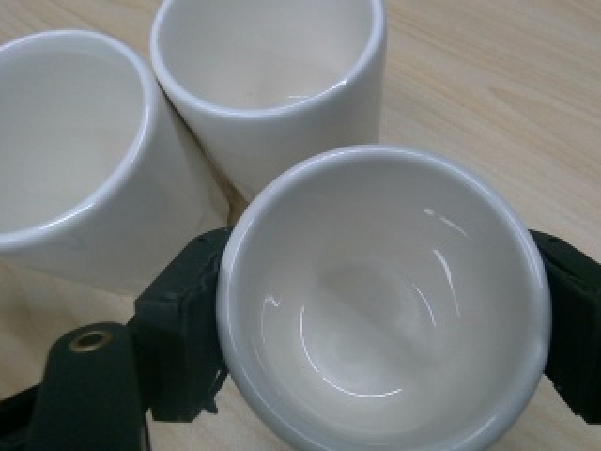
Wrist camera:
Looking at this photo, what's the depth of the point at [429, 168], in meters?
0.081
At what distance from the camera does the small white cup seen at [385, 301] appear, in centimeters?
10.4
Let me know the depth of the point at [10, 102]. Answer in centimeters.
12.2
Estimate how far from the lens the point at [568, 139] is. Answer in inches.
6.1
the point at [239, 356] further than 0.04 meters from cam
yes
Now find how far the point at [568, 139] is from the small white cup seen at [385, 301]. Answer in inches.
4.5
